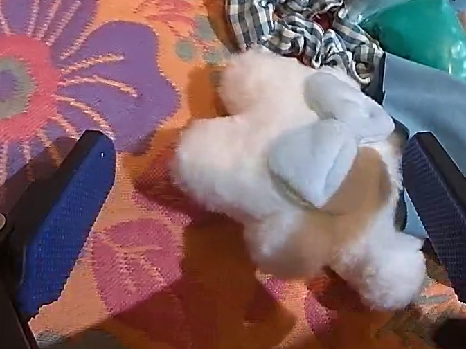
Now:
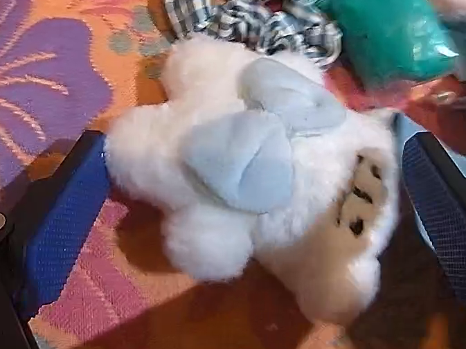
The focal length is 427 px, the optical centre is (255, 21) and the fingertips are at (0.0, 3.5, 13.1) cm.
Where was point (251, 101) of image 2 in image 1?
[322, 112]
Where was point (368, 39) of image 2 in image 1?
[411, 59]
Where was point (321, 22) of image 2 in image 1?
[367, 41]
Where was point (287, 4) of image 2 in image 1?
[336, 22]
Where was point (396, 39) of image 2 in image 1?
[435, 60]
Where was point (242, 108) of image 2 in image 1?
[316, 119]
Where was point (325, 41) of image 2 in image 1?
[372, 59]
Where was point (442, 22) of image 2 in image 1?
out of view
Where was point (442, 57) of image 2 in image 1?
out of view
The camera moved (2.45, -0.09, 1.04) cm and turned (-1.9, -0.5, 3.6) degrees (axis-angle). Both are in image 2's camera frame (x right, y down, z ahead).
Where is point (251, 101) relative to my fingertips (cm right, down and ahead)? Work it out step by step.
In image 1: (322, 112)
Lens distortion: small
Without the rotation = (322, 112) rotated by (1.9, 0.5, -3.6) degrees = (331, 93)
Parallax in x = 331 - 251 = 80 px
Pixels from centre = 331 - 255 = 76 px
Depth = (focal length · move right - pixels from centre · move ahead) / parallax = (427 · 2.45 - 76 · 1.04) / 80 = (1046.15 - 79.04) / 80 = 967.11 / 80 = 12.1 cm
Right of the camera = (x - centre x) · depth / focal length = (251 - 255) · 12.1 / 427 = -0.1 cm
Down from the camera = (y - centre y) · depth / focal length = (101 - 21) · 12.1 / 427 = 2.3 cm
From the fingertips = (right, down, depth) - fingertips = (-0.1, 2.3, 12.1) - (0.0, 3.5, 13.1) = (-0.1, -1.2, -1.0) cm
Between the fingers? maybe
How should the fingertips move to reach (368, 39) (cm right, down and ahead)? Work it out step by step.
In image 1: (411, 59)
Lens distortion: too large to triangulate
Estimated depth ≈ 16.8 cm
Right of the camera ≈ 4.6 cm
Down from the camera ≈ 0.7 cm
From the fingertips = (right, down, depth) - fingertips = (4.6, 0.7, 16.8) - (0.0, 3.5, 13.1) = (4.6, -2.8, 3.7) cm
Between the fingers? no
